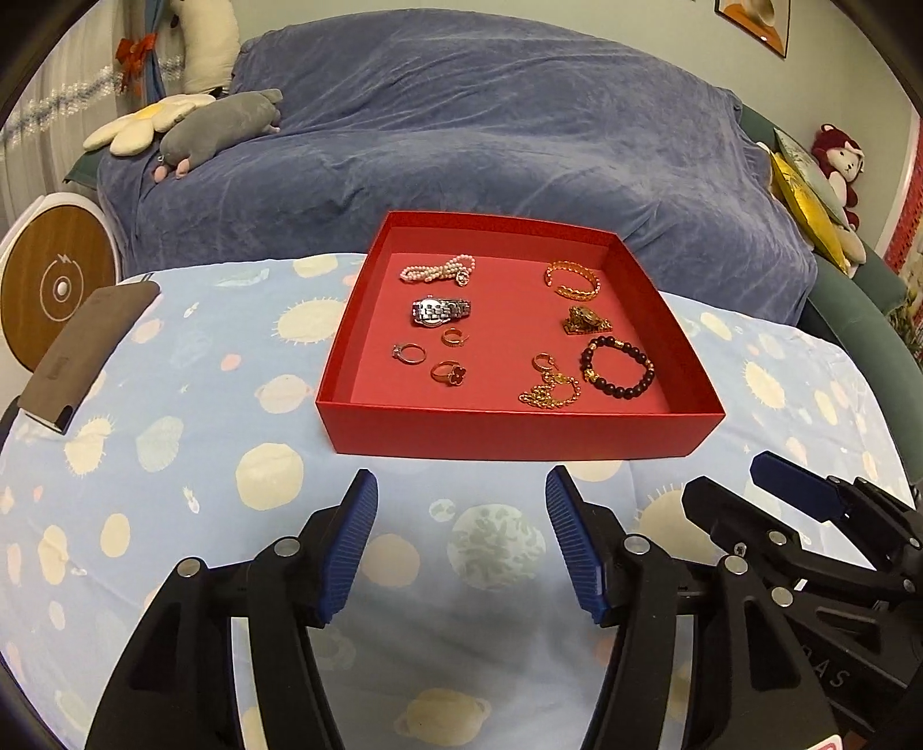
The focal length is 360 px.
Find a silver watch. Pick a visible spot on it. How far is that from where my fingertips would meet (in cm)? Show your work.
Where the fingertips would meet: pixel (463, 480), depth: about 13.1 cm
Silver watch: pixel (431, 311), depth: about 27.6 cm
Forward = object depth - fingertip depth = 27.6 - 13.1 = 14.5 cm
Right of the fingertips: about -2.5 cm
Down from the fingertips: about -9.5 cm
Distance = sqrt(forward^2 + right^2 + down^2) = sqrt(14.5^2 + (-2.5)^2 + (-9.5)^2) = 17.5 cm
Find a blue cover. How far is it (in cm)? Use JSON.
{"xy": [443, 110], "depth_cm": 81.4}
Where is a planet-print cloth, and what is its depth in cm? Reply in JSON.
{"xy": [197, 446], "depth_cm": 19.0}
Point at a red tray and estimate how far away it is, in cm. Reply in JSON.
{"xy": [353, 389], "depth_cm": 23.5}
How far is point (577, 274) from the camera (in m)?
0.355
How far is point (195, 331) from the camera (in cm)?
25.9
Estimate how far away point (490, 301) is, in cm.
31.1
